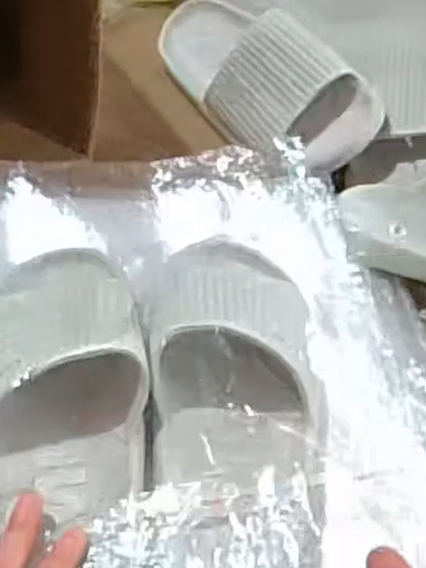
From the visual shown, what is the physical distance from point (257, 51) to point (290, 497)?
0.446 metres

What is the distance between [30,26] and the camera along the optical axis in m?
0.691

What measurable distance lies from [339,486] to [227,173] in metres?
0.255

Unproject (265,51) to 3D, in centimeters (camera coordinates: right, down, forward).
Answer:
(4.6, -20.8, 77.1)

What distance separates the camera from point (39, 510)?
1.487 feet

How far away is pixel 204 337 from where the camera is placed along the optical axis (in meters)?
0.487

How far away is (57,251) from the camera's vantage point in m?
0.598

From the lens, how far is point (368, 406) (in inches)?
21.61

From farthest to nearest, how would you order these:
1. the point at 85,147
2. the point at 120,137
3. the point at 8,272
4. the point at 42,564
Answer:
1. the point at 120,137
2. the point at 85,147
3. the point at 8,272
4. the point at 42,564

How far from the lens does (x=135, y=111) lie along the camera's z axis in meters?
0.873

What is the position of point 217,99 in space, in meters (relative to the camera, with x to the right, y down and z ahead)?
(0.004, -0.175, 0.813)

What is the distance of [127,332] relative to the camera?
0.488m

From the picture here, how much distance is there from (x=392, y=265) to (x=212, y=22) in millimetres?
399

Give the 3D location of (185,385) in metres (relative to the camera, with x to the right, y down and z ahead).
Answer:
(-0.016, 0.059, 0.489)

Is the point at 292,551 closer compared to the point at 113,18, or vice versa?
the point at 292,551

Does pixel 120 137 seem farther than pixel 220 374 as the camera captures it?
Yes

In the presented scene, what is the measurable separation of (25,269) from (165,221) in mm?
111

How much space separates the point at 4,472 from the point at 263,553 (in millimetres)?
153

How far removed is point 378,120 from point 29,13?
1.016 feet

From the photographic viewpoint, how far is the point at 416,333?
24.07 inches

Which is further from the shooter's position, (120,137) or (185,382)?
(120,137)

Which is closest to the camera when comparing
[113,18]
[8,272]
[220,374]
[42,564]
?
[42,564]

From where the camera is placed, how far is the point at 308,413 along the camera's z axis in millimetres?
504
